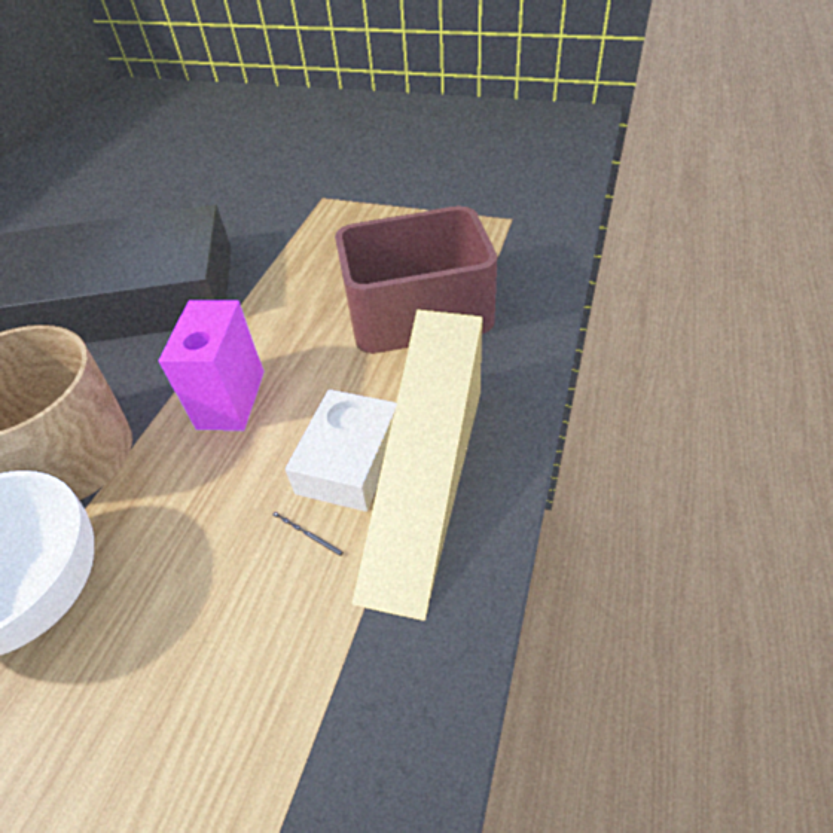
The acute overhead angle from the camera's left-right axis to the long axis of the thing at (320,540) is 33 deg.
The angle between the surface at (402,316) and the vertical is 0 deg.
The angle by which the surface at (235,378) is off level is 90 deg.
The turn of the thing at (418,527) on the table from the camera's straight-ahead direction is 18 deg.
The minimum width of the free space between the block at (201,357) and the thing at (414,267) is 8 cm.
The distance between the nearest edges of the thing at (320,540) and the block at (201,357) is 8 cm.
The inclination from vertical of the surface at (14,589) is 90 deg.
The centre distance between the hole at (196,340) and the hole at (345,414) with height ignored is 10 cm.
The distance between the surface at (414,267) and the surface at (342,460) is 22 cm.
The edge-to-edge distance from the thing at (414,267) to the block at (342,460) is 7 cm.
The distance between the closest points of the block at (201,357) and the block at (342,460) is 6 cm.
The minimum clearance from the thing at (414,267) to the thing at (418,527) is 4 cm.
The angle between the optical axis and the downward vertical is 41 deg.
